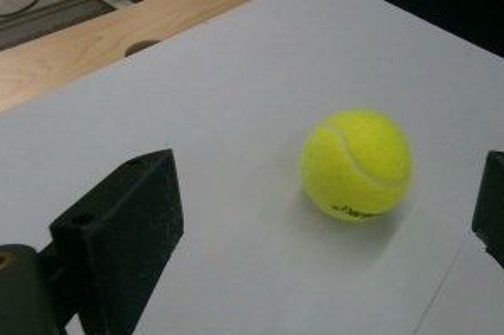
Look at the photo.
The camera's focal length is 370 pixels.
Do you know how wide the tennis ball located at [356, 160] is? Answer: Approximately 2.4 inches.
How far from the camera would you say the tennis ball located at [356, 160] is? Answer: Approximately 7.5 inches.
